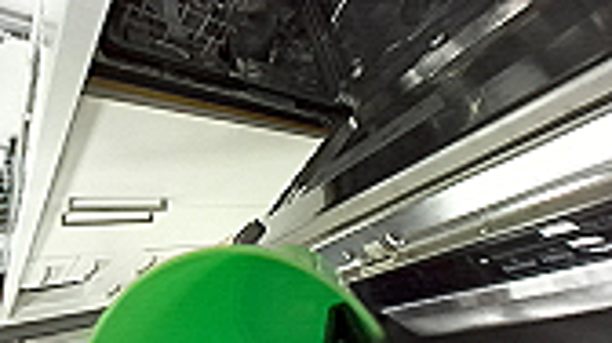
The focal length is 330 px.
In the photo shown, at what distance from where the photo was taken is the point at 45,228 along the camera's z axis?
910 mm

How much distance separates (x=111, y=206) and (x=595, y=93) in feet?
3.212

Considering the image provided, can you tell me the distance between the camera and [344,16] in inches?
37.66

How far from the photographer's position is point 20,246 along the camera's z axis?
85.3cm

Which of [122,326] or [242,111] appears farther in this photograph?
[242,111]

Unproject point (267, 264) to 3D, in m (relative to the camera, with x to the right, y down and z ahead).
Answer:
(-0.015, 0.038, 0.134)

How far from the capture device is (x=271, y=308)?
0.145 meters

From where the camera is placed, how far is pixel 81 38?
38.4 centimetres

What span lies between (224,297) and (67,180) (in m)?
0.749

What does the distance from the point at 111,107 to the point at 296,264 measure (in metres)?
0.549

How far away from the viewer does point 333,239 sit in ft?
0.909

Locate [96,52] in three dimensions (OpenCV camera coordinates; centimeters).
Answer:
(-30.8, -17.5, 48.7)

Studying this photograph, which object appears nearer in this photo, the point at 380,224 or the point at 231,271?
the point at 231,271

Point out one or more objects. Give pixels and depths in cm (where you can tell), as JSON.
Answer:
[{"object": "dark rack", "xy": [231, 41]}, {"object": "green bowl", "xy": [231, 297], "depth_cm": 13.9}, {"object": "lowered door", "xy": [479, 184]}]

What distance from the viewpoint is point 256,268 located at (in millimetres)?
135

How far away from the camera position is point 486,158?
0.240 meters

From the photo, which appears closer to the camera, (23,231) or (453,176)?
(453,176)

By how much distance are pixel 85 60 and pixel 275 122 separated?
41.1cm
